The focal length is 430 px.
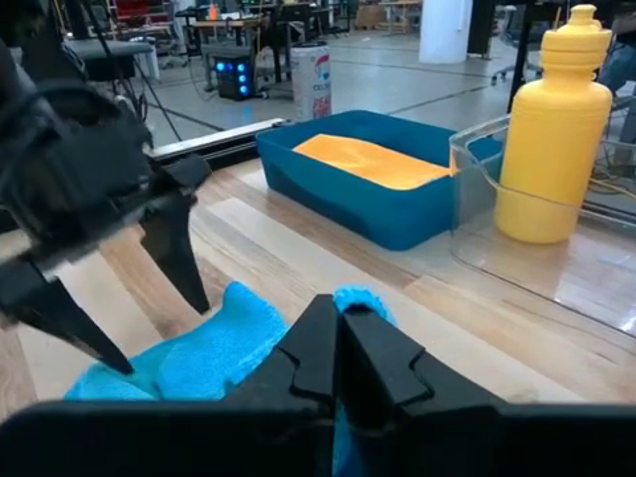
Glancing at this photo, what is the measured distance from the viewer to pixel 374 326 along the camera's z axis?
0.282 ft

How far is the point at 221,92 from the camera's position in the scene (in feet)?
15.237

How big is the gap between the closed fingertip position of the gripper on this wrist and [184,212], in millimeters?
204

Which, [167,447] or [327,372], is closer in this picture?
[167,447]

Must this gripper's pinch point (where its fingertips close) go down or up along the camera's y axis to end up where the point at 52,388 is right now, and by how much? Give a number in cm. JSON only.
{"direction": "down", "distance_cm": 8.1}

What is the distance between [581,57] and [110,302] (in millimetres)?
428

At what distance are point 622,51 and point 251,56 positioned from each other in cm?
316.7

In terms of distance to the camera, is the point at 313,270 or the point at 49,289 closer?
the point at 49,289

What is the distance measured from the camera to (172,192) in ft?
0.926

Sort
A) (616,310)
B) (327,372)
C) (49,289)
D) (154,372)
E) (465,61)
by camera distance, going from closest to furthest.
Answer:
1. (327,372)
2. (49,289)
3. (154,372)
4. (616,310)
5. (465,61)

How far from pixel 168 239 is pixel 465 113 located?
3.870 metres

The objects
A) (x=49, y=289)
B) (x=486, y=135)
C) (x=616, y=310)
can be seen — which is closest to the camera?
(x=49, y=289)

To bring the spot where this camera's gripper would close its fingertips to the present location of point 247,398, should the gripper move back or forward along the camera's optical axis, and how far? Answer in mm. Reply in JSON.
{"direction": "back", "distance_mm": 52}

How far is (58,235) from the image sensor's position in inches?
9.31

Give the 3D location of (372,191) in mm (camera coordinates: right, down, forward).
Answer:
(50, -43, 399)

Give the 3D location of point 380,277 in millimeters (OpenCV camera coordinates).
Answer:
(54, 34, 379)

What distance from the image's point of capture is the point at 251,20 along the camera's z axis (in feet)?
15.118

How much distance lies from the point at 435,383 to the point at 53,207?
0.221m

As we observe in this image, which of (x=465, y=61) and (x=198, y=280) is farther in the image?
(x=465, y=61)

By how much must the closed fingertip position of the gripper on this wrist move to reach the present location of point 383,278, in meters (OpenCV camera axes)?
(0.051, 0.016, 0.267)

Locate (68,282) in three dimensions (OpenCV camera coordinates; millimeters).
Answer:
(-231, 41, 386)

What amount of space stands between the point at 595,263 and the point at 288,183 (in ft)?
1.043

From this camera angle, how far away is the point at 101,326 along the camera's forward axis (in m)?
0.330

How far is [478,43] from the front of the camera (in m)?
5.508

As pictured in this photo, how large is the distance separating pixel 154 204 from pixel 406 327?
0.198m

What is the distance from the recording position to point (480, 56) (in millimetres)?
5682

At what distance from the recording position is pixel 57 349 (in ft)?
1.012
